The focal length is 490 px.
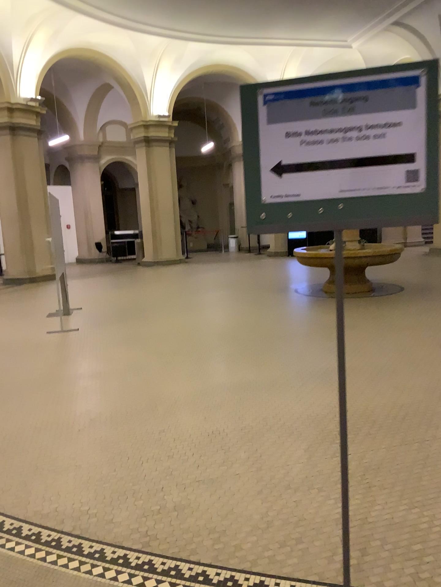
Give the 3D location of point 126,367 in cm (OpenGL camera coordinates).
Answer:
(-94, -81, -494)

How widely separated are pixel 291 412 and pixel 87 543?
1800 millimetres

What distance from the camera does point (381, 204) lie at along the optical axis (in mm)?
1288

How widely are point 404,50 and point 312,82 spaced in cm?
42

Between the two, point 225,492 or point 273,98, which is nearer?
point 273,98

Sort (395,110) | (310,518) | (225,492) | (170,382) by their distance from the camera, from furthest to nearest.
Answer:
(170,382)
(225,492)
(310,518)
(395,110)

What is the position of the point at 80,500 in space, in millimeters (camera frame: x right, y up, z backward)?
(-744, -1140, -2615)

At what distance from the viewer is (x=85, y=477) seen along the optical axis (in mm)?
2855

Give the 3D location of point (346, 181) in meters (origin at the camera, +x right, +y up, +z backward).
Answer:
(0.34, 0.28, -1.30)

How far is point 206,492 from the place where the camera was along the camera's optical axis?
262 cm

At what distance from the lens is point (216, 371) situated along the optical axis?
4.69 meters

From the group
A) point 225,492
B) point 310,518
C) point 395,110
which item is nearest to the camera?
point 395,110

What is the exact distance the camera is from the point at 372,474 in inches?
106

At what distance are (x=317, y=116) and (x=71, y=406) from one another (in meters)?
3.40

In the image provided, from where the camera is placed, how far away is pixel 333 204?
4.30 ft

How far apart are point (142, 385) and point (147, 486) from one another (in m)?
1.73

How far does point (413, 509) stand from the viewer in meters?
2.39

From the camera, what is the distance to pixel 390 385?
405 centimetres

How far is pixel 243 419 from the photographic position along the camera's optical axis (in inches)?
140

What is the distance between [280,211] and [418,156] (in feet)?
1.22

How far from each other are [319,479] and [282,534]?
0.52 metres

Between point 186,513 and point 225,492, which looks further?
point 225,492

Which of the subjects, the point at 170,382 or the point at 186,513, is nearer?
the point at 186,513
